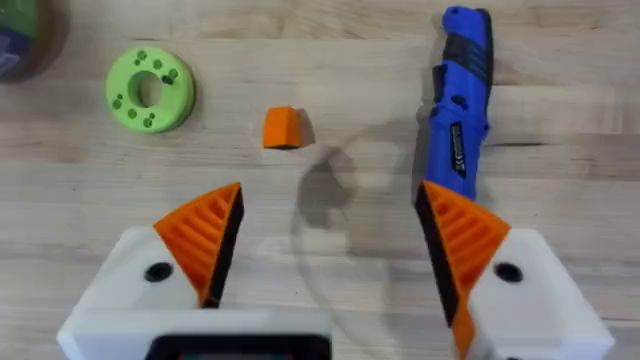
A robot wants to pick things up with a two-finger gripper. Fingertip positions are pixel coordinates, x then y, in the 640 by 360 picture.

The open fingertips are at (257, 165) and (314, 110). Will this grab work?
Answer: Yes

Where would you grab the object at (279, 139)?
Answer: [[255, 130], [304, 123]]

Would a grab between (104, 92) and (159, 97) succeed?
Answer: Yes

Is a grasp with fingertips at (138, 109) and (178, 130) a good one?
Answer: No

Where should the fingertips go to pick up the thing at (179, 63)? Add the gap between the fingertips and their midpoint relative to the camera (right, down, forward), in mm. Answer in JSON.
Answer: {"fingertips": [[155, 91], [168, 42]], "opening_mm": 53, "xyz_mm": [-171, -113, 385]}

